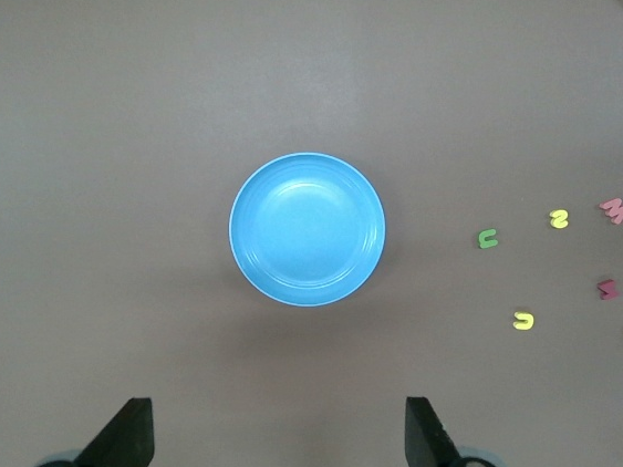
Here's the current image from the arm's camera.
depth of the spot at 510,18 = 536 mm
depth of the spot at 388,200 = 566 mm
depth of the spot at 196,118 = 545 mm
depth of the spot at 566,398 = 613 mm
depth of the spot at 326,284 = 567 mm
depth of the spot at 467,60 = 542 mm
